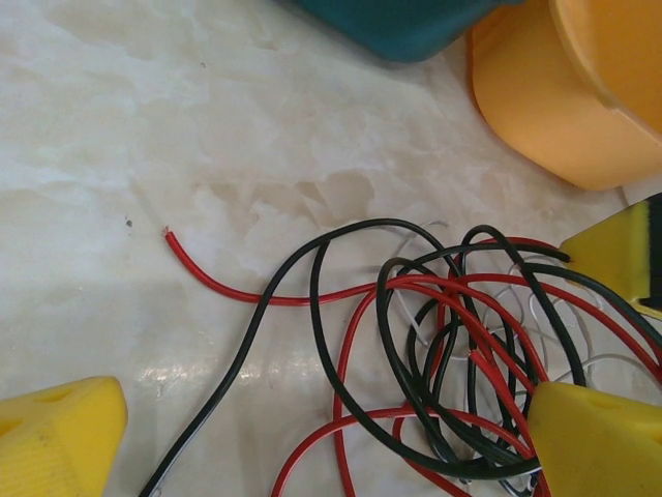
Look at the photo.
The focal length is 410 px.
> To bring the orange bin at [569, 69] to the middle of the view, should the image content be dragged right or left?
left
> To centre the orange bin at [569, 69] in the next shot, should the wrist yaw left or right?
right
